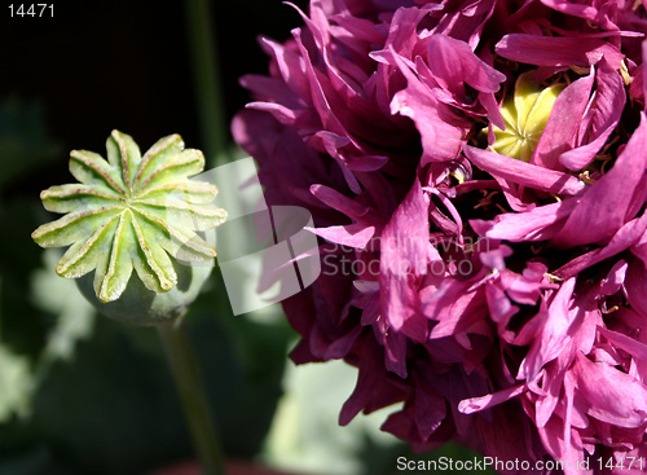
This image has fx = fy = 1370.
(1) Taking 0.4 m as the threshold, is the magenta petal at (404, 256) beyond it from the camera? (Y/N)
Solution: N.
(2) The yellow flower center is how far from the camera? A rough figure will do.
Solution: 0.21 m.
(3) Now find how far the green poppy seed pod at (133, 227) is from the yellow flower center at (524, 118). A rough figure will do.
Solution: 0.06 m.
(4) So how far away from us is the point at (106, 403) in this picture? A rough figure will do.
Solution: 0.29 m.
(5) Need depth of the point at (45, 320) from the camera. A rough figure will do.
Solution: 0.30 m.
